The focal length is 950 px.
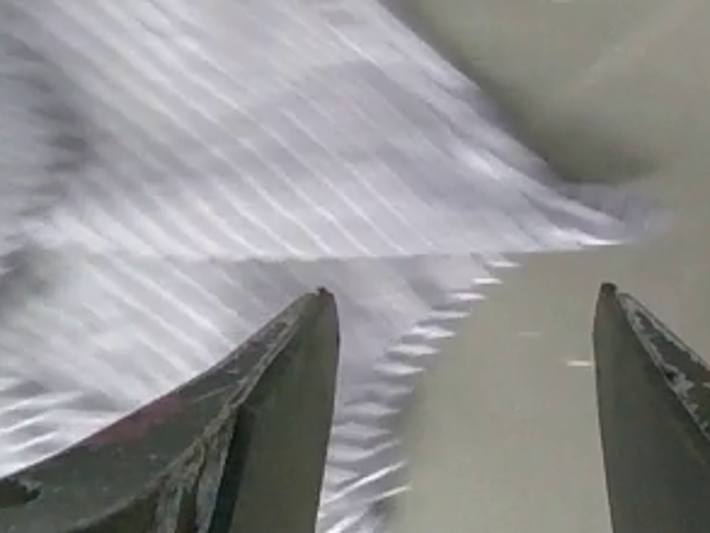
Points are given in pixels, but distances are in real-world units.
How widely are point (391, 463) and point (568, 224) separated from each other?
94 millimetres

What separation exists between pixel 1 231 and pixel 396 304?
0.341 feet

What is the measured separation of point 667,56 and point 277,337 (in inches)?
6.57

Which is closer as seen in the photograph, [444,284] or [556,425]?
[444,284]

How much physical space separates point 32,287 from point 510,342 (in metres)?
0.133

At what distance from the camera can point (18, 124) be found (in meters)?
0.246

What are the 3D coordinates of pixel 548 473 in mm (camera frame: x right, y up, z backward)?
(62, -66, -303)

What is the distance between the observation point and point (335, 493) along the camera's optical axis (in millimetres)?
300

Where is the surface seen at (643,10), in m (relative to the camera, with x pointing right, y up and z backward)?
(0.076, 0.068, -0.240)

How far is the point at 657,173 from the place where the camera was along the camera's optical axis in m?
0.260

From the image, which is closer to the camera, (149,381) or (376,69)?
(376,69)

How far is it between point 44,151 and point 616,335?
17.1 centimetres

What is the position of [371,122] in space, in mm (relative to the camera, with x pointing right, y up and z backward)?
(5, 38, -250)

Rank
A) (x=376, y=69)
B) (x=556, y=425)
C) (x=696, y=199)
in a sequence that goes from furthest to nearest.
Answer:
(x=556, y=425)
(x=696, y=199)
(x=376, y=69)

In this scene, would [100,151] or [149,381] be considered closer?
[100,151]

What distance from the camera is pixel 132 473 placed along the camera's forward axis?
85 millimetres

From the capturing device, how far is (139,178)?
0.834ft

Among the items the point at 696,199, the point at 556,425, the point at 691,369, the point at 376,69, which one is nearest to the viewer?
the point at 691,369

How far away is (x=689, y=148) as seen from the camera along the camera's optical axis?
258 mm

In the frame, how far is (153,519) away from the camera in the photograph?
7.2 cm

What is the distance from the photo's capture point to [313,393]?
130mm

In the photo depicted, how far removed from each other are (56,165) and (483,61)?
11.2cm

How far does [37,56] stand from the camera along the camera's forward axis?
240mm
